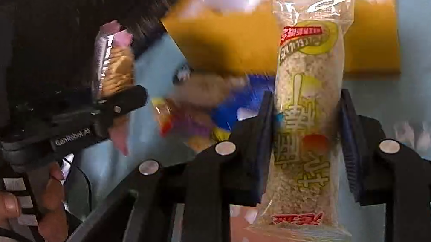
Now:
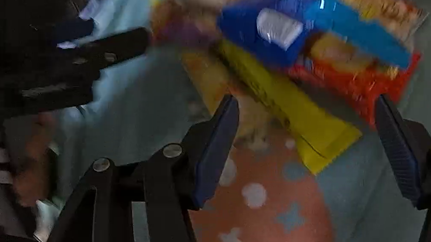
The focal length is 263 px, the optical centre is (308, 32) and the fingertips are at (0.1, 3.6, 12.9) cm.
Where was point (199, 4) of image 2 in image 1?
[193, 105]
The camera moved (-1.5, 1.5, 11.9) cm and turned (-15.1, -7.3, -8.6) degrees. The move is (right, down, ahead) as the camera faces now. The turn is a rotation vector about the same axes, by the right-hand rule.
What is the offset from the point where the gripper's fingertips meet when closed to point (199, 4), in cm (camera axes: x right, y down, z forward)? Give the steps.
Same point in image 1: (193, 105)
Lens distortion: too large to triangulate
Estimated depth ~ 22.0 cm
Right of the camera ~ -9.8 cm
Down from the camera ~ -2.5 cm
Offset = (right, down, depth) - fingertips = (-9.8, -2.5, 22.0) - (0.1, 3.6, 12.9) = (-9.9, -6.1, 9.1) cm
Between the fingers? no
